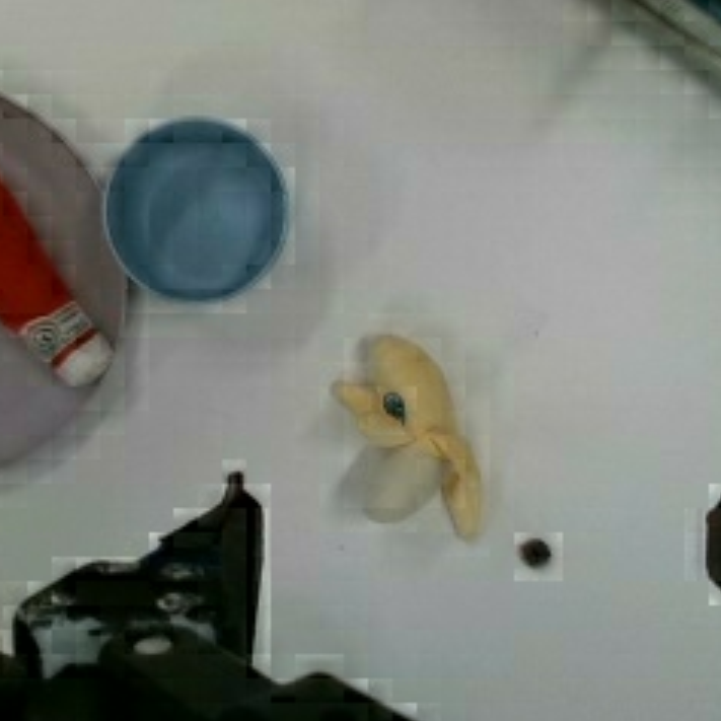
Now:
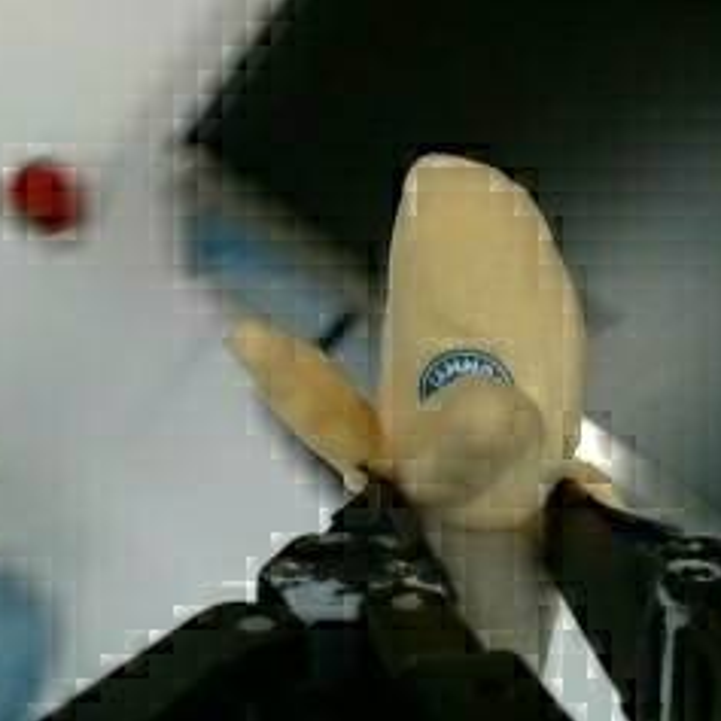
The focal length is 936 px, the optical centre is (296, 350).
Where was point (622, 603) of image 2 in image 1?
on the gripper
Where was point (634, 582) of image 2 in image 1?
on the gripper
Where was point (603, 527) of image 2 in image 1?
on the gripper
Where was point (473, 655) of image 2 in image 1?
on the gripper
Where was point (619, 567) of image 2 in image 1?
on the gripper
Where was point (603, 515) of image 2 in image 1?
on the gripper
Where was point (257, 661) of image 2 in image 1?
on the gripper
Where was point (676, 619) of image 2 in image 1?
on the gripper
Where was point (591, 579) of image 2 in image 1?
on the gripper
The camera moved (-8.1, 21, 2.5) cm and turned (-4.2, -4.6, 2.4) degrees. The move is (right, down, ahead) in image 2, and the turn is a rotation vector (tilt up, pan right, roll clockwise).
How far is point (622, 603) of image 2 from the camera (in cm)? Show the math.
Match in image 1: it moves with the camera, so can't triangulate
Depth by eye ≈ 14.4 cm
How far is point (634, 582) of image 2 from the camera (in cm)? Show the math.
Match in image 1: it moves with the camera, so can't triangulate
Depth by eye ≈ 13.9 cm
